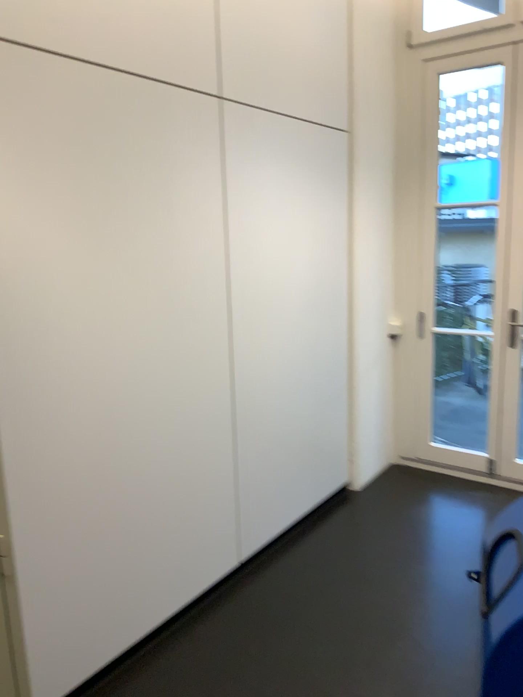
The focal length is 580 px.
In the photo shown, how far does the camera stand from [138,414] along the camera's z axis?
217cm

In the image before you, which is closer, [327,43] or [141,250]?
[141,250]

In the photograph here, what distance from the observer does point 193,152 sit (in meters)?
2.31

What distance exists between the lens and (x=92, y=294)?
1.94m

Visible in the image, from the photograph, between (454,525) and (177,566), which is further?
(454,525)

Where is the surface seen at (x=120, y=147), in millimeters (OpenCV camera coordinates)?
(-482, -665, 1984)

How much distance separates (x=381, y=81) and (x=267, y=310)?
1.76 m

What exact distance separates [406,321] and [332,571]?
1.68 m

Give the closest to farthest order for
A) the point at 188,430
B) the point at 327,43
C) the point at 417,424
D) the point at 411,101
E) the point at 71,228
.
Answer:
the point at 71,228 < the point at 188,430 < the point at 327,43 < the point at 411,101 < the point at 417,424

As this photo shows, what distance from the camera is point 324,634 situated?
2297mm

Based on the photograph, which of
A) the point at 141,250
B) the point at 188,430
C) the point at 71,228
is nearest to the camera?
the point at 71,228

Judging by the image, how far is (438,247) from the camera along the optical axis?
449cm

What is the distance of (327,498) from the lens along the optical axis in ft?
11.0

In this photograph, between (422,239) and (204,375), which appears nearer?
(204,375)

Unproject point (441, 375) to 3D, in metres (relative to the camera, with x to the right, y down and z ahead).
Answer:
(1.33, 0.26, 4.26)

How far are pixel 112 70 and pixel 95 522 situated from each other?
1546 millimetres

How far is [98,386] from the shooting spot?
6.53 feet

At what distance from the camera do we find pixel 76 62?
1.82 meters

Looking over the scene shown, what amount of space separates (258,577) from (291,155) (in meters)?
2.04

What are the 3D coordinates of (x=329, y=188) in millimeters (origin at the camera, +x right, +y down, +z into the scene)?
(386, -853, 3225)

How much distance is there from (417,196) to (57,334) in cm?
257

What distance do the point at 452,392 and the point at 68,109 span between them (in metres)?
3.37

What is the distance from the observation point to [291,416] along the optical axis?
302 cm
